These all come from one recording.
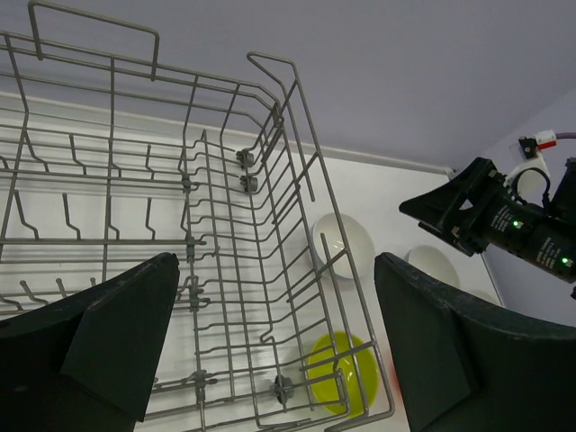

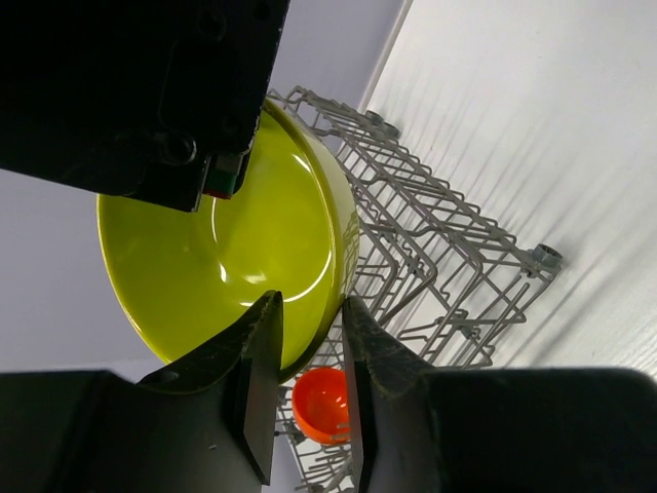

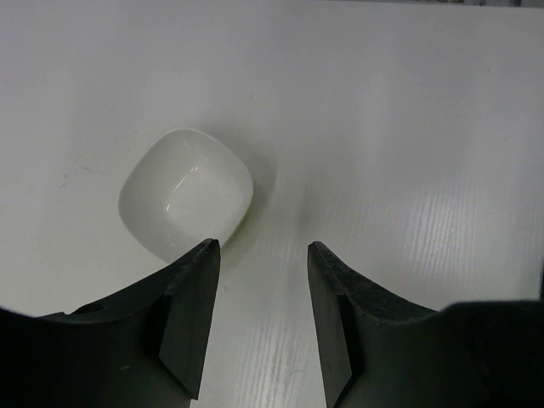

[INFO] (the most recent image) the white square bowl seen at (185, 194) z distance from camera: 307 mm
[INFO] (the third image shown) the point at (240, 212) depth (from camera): 292 mm
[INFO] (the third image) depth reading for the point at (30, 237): 328 mm
